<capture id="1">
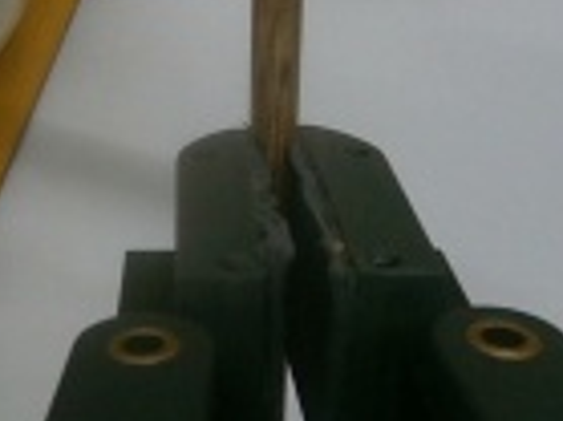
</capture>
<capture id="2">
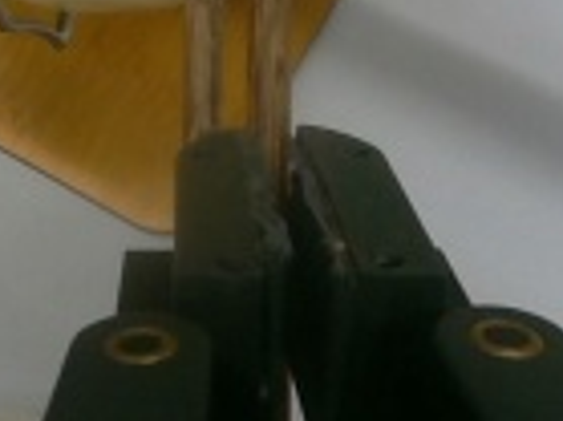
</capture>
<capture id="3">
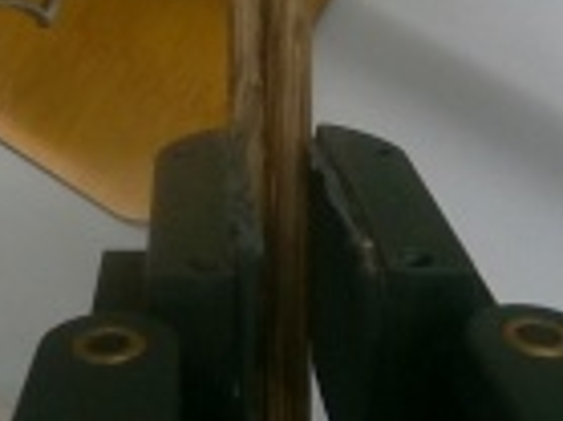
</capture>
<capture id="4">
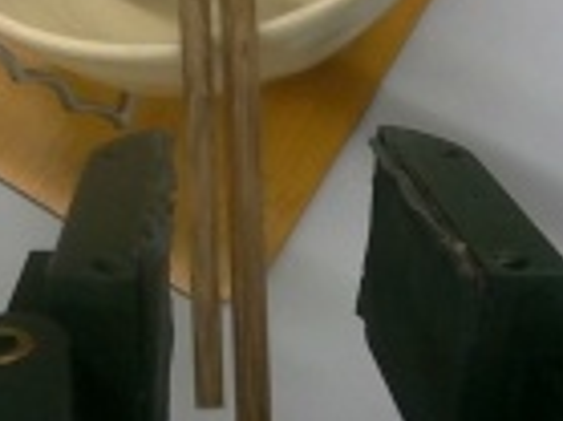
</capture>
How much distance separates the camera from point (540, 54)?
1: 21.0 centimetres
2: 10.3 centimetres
1
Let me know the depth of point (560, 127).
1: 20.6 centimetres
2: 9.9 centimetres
1
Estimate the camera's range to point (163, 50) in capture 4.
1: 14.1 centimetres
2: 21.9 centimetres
1
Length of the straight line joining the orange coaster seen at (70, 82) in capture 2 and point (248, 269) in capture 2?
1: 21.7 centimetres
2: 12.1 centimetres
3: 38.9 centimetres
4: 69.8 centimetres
2
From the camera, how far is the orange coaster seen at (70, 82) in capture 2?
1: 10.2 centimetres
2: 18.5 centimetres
2
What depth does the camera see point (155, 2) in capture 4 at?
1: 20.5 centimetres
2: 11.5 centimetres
1
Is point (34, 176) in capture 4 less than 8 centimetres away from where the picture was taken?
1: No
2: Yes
1
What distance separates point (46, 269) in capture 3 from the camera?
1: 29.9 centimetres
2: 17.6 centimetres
2
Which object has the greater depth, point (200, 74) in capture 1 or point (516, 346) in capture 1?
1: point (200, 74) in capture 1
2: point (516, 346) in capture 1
1
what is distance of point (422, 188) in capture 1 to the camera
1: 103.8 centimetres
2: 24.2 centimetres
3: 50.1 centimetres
2
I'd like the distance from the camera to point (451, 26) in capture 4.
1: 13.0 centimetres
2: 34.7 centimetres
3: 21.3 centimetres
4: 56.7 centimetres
3
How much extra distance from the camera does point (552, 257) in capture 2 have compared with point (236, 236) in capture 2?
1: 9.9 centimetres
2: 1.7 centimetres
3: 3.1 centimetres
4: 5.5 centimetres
1
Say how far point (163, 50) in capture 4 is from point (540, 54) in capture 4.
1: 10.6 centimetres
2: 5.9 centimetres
1
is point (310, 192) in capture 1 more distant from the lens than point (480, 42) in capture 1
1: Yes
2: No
2
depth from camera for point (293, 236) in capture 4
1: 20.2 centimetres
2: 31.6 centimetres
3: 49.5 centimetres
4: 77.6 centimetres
1
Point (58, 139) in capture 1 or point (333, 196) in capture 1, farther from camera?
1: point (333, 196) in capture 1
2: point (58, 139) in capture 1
2
